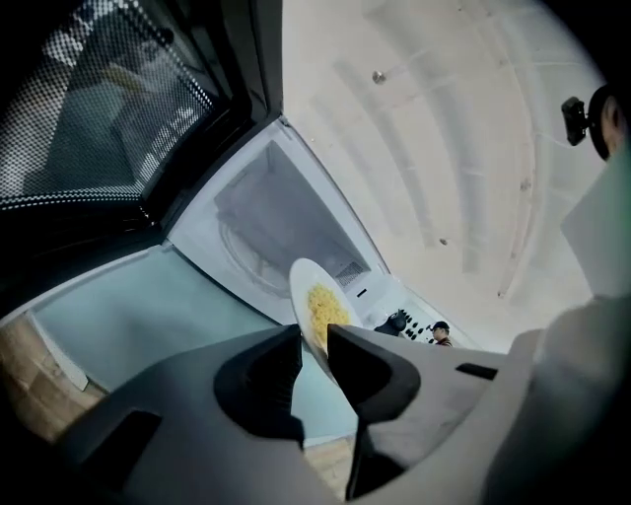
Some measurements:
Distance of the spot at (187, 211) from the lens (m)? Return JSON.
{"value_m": 0.161}
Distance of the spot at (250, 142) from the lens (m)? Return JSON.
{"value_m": 0.155}
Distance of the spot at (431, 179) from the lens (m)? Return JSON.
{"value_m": 2.536}
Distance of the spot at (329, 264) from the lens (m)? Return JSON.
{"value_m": 0.394}
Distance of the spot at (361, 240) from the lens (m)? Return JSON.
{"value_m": 0.254}
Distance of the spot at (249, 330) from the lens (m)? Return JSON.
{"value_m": 0.221}
